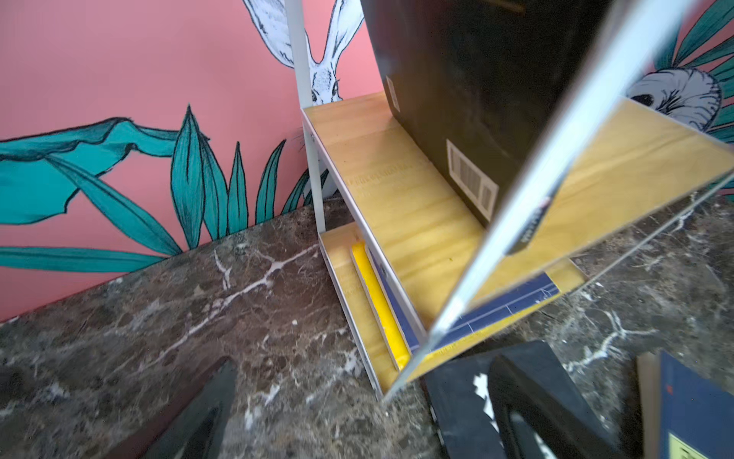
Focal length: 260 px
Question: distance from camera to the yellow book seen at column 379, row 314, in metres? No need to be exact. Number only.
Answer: 0.28

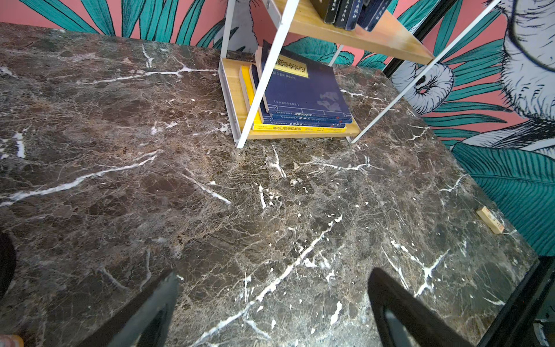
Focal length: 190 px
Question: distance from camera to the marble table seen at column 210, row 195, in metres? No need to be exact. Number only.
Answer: 0.30

